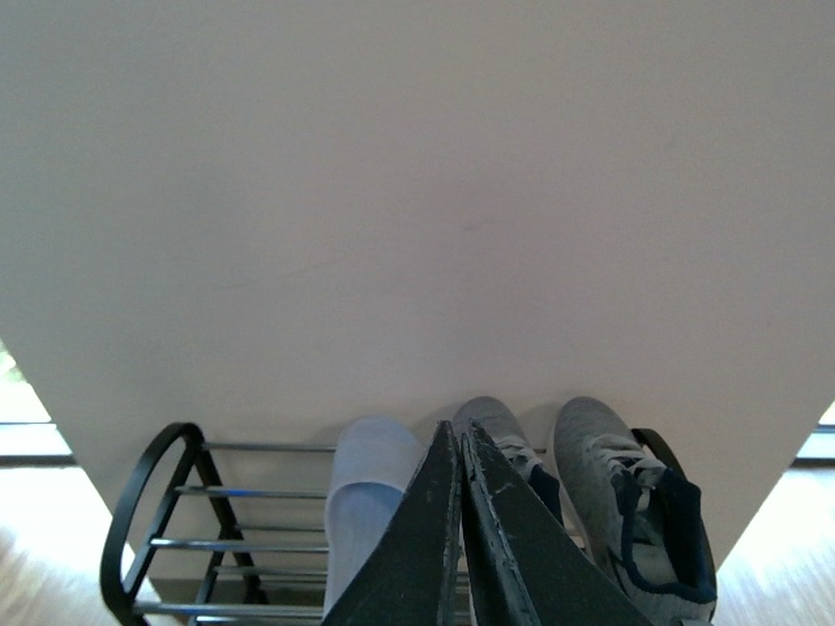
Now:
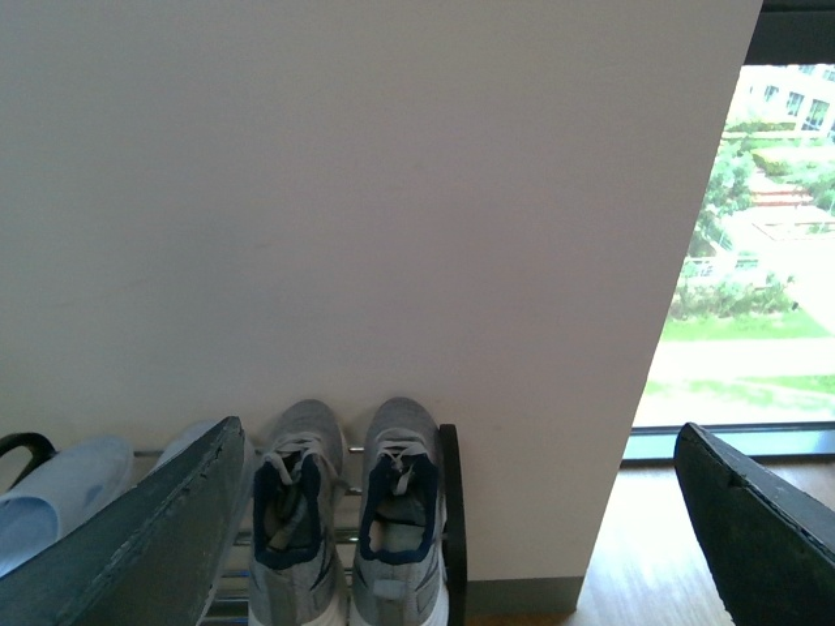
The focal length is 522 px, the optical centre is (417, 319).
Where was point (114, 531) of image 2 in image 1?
on the gripper
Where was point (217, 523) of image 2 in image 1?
on the gripper
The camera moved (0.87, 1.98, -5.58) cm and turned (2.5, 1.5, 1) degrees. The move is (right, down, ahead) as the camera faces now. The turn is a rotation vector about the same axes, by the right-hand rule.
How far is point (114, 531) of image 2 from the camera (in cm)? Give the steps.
In image 1: it moves with the camera, so can't triangulate
Estimated depth ≈ 6.9 cm
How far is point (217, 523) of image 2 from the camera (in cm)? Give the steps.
In image 1: it moves with the camera, so can't triangulate
Estimated depth ≈ 8.8 cm
